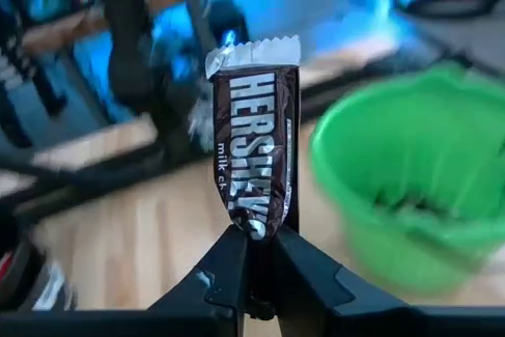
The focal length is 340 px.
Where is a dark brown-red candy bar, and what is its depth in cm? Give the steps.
Position in the image: (252, 67)
Endpoints: (253, 43), (253, 240)
Size in the image = 240 - 43 = 197 px
True size ~ 5.8 cm
Distance = focal length * true size / size in the image = 340 * 5.8 / 197 = 10.0 cm
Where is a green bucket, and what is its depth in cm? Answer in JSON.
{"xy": [437, 149], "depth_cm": 31.4}
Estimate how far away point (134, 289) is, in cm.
37.1
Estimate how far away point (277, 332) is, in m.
0.302
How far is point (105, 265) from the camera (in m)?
0.405
